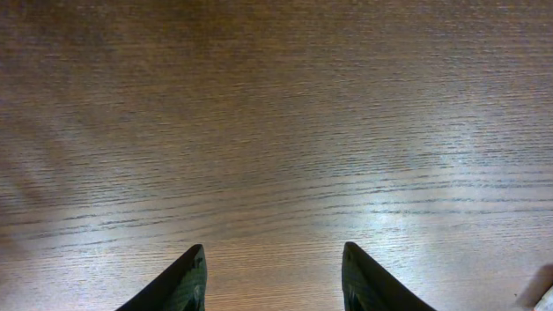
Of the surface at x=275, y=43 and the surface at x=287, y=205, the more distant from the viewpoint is the surface at x=287, y=205.
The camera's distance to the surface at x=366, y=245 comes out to 20 cm.
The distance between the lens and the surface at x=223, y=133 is 15 cm.
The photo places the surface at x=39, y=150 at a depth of 14 cm.
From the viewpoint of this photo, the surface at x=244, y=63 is 13 cm away.
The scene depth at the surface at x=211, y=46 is 13 cm.
